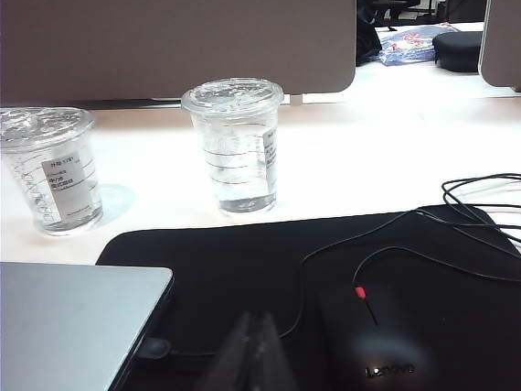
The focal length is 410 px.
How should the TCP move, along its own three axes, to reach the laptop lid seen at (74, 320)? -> Using the gripper's own axes, the move from the fingertips to the laptop lid seen at (74, 320) is 14.4 cm left, 15.1 cm down and 12.2 cm forward.
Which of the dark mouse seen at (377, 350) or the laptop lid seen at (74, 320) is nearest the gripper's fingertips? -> For the dark mouse seen at (377, 350) versus the laptop lid seen at (74, 320), the item nearer the tool tip is the dark mouse.
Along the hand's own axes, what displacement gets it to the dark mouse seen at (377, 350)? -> Measured from the fingertips in gripper coordinates, the dark mouse seen at (377, 350) lies 5.3 cm right, 13.3 cm down and 9.0 cm forward.
